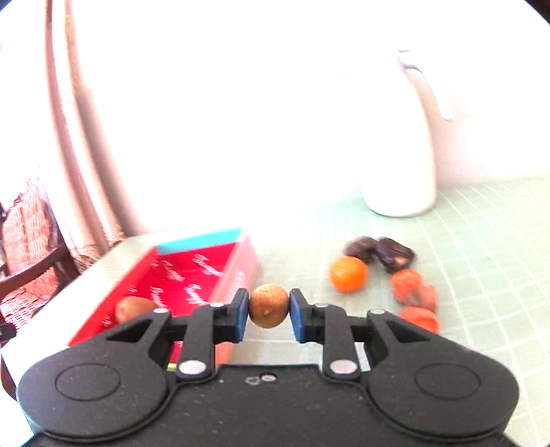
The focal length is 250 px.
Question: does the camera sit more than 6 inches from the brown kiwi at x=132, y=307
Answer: Yes.

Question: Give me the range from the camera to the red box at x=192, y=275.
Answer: About 15.0 inches.

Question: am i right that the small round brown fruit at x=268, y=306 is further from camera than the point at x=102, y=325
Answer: No.

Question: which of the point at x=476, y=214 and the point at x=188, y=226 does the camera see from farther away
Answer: The point at x=188, y=226.

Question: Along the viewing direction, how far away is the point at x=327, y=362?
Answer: About 2.3 inches.

